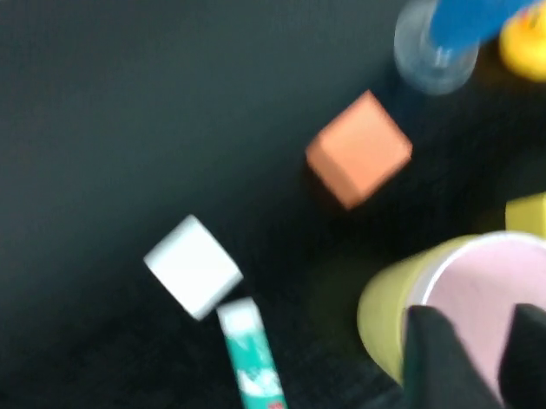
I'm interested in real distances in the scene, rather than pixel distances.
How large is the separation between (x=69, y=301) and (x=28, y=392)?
5.1 centimetres

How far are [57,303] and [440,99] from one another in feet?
0.87

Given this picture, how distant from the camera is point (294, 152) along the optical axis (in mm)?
326

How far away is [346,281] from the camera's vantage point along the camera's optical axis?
1.029 feet

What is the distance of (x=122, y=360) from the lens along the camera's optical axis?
0.29 m

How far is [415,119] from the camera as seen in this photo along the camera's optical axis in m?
0.34

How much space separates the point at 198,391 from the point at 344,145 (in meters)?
0.16

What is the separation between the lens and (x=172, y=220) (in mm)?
309

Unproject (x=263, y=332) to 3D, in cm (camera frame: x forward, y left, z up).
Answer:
(29.3, 0.5, -7.1)

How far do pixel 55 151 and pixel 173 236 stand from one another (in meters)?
0.08

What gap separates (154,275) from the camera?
301 millimetres

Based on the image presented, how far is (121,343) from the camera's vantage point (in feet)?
0.96

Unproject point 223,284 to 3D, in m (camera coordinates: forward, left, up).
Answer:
(0.293, 0.028, -0.045)

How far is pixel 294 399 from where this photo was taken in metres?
0.29

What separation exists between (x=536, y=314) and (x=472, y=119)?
263mm

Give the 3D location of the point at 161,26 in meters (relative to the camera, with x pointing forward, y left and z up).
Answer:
(0.329, 0.068, 0.110)

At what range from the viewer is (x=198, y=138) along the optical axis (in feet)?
1.05

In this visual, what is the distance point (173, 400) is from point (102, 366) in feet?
0.14
